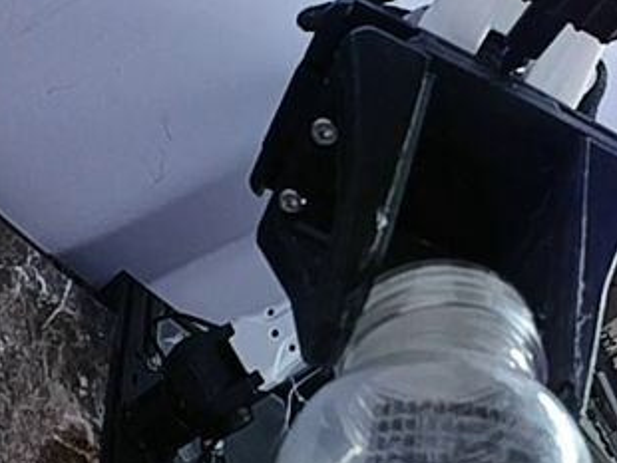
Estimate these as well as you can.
### Depth-wise, which is further back, the spot at pixel (229, 237) or the spot at pixel (560, 146)? Format: JSON
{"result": "spot at pixel (229, 237)"}

### What's the straight distance from the spot at pixel (560, 146) over to the spot at pixel (4, 195) (cm)? Format: JSON
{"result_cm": 67.3}

### I want to know how far the spot at pixel (524, 42) is from the camera. In cm, please. Format: JSON
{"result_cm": 16.9}

### Based on this photo, what's the distance between the spot at pixel (229, 237) and the spot at pixel (104, 271) (cm)? Format: JSON
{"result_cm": 15.5}

### Give the depth of the spot at pixel (162, 177) relative to the camera. In cm, please. Format: JSON
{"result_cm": 72.5}

### So how far away from us is the spot at pixel (4, 195) in this picture (cm)? Format: JSON
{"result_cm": 70.7}

### Nearer to camera: the spot at pixel (241, 24), or the spot at pixel (104, 271)? Format: JSON
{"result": "spot at pixel (241, 24)"}

